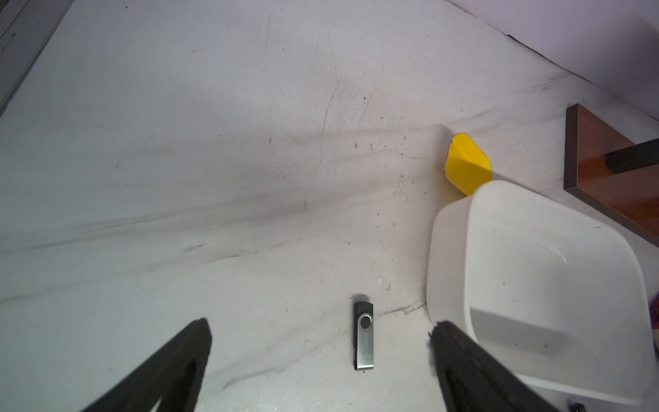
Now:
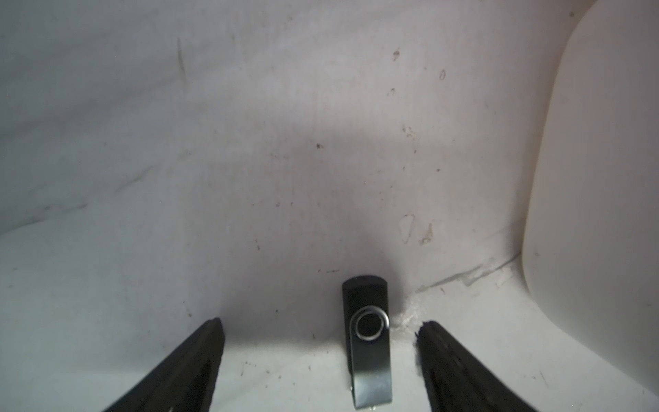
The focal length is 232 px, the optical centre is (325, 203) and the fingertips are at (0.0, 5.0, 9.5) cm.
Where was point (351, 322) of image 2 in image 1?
[358, 319]
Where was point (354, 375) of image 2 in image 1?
[357, 348]
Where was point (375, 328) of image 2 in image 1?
[368, 325]
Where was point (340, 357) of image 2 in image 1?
[349, 344]
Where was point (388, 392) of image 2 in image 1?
[372, 361]
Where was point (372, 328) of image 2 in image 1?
[366, 324]
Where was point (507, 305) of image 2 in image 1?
[423, 327]
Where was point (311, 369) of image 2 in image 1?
[335, 349]
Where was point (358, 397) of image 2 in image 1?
[358, 362]
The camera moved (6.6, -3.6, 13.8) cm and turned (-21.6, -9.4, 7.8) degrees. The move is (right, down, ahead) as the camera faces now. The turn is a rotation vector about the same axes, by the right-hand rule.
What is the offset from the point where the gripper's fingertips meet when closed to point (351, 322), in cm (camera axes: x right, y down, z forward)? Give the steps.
Match in image 1: (358, 319)
Lens distortion: small
Corrected for the turn = (358, 319) rotated by (21.6, 9.4, -7.8) degrees = (402, 218)
Disparity in y = 218 − 322 = -104 px
Pixels from centre = 218 − 203 = 15 px
Depth = (focal length × move down − pixels from centre × move ahead) / disparity = (232 × (-3.6) − 15 × 13.8) / (-104) = (-835.2 − 207) / (-104) = -1042.2 / (-104) = 10.0 cm
Right of the camera ≈ 1.2 cm
Down from the camera ≈ 4.8 cm
Offset = (right, down, depth) − fingertips = (1.2, 4.8, 10.0) − (0.0, 5.0, 9.5) = (1.2, -0.2, 0.5) cm
If I closed now, would that point be between the fingertips? maybe
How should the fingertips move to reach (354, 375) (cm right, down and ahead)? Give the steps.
Match in image 1: (357, 348)
Lens distortion: small
Corrected for the turn = (357, 348) rotated by (21.6, 9.4, -7.8) degrees = (402, 242)
Disparity in y = 242 − 375 = -133 px
Pixels from centre = 242 − 203 = 39 px
Depth = (focal length × move down − pixels from centre × move ahead) / disparity = (232 × (-3.6) − 39 × 13.8) / (-133) = (-835.2 − 538.2) / (-133) = -1373.4 / (-133) = 10.3 cm
Right of the camera ≈ 1.3 cm
Down from the camera ≈ 7.2 cm
Offset = (right, down, depth) − fingertips = (1.3, 7.2, 10.3) − (0.0, 5.0, 9.5) = (1.3, 2.2, 0.8) cm
If I closed now, would that point be between the fingertips? no
